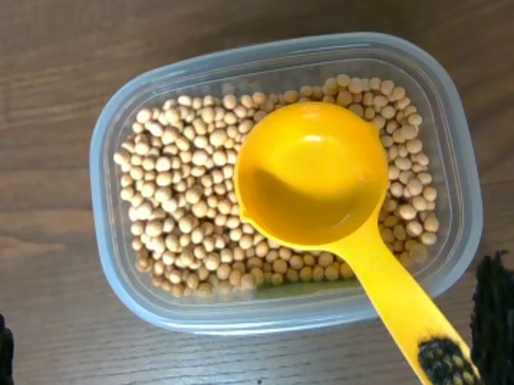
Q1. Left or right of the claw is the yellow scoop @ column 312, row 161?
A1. Right

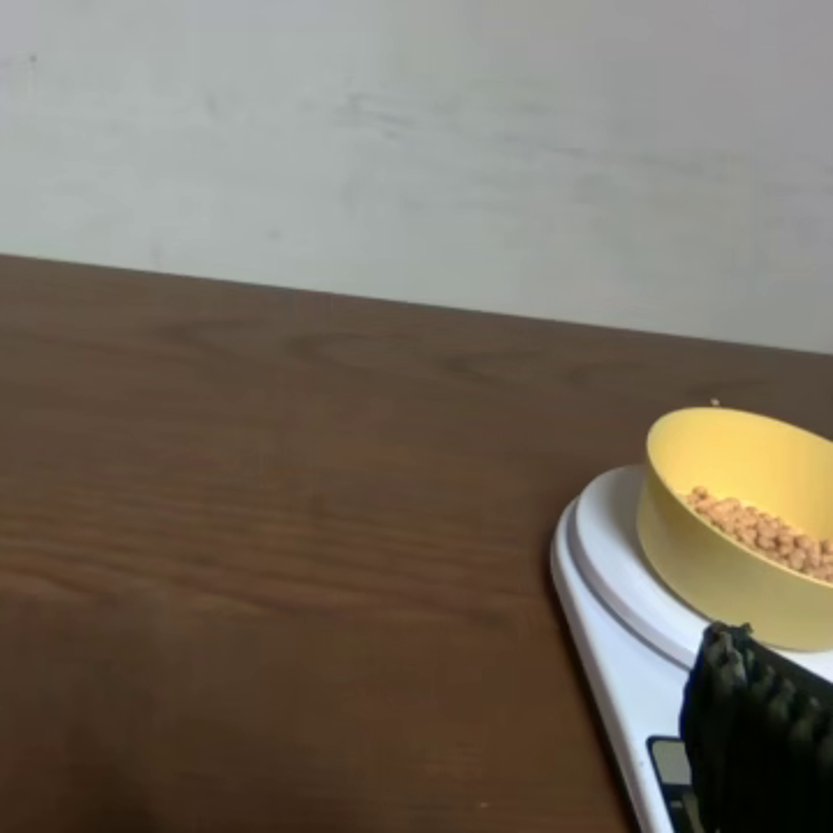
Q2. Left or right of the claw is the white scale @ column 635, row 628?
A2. Right

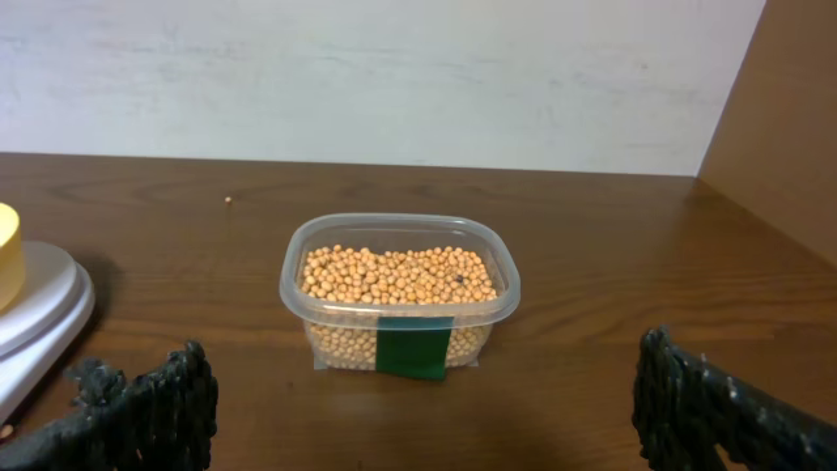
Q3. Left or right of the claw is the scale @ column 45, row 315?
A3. Left

